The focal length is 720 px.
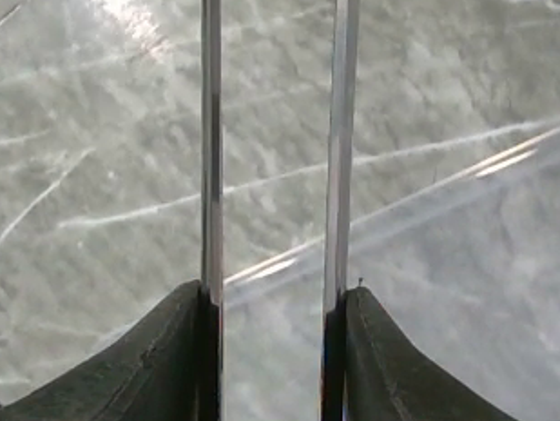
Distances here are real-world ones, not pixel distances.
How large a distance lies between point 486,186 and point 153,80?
0.561 ft

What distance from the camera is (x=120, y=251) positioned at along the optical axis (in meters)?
0.38

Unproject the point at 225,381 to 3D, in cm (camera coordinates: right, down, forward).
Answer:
(-3.0, 9.4, 39.3)

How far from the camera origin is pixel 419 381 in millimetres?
92

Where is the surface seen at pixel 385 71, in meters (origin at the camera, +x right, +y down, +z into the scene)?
(0.050, -0.065, 0.335)

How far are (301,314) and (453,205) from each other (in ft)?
0.32

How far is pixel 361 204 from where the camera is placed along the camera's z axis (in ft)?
1.16

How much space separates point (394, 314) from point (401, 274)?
0.88 inches

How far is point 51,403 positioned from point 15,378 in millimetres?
359

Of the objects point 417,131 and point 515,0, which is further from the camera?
point 417,131

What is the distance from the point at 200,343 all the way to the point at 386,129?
23.6 centimetres

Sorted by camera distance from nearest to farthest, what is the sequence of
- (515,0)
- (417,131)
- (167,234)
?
(515,0), (417,131), (167,234)

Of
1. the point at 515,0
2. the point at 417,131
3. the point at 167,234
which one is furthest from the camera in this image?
the point at 167,234

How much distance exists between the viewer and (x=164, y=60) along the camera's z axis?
0.35 metres

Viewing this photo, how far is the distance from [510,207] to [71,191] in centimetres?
22.4

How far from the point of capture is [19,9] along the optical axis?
13.98 inches

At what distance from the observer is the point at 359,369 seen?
9.7 cm

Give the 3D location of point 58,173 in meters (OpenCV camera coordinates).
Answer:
(-0.115, -0.019, 0.375)

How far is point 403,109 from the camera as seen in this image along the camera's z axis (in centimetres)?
33.9

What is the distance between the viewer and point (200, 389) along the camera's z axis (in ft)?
0.41

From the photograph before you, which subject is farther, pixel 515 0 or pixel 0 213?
pixel 0 213

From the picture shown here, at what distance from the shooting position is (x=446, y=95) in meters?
0.33

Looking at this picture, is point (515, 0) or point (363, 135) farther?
point (363, 135)
